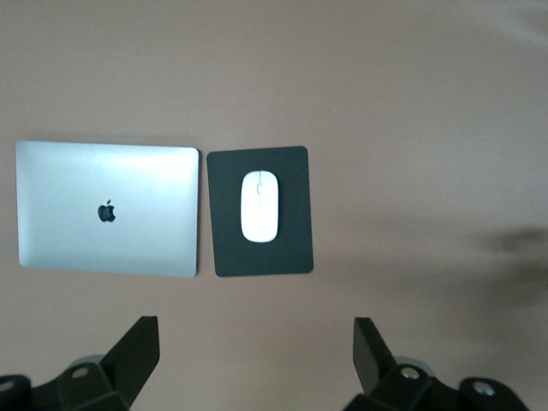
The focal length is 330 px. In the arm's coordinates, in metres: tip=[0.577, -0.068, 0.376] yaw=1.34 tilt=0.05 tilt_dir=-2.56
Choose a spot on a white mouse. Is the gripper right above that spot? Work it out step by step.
White mouse: pixel (259, 205)
Spot straight below the gripper: (278, 234)
Offset right in the picture ~ -0.028 m
Offset up in the picture ~ 0.047 m
Picture right, in the arm's axes = (cos(yaw), sin(yaw)) = (cos(1.34), sin(1.34)) = (0.229, 0.973)
Picture up, in the arm's axes = (-sin(yaw), cos(yaw)) = (-0.973, 0.229)
Move = offset right * picture right + offset up * picture up = -0.028 * (0.229, 0.973) + 0.047 * (-0.973, 0.229) = (-0.052, -0.016) m
Goal = tip + move = (0.577, -0.068) + (-0.052, -0.016) = (0.525, -0.084) m
Length of the move = sqrt((-0.052)**2 + (-0.016)**2) = 0.054 m
Lined up (within 0.02 m)? 0.054 >= 0.02, so no
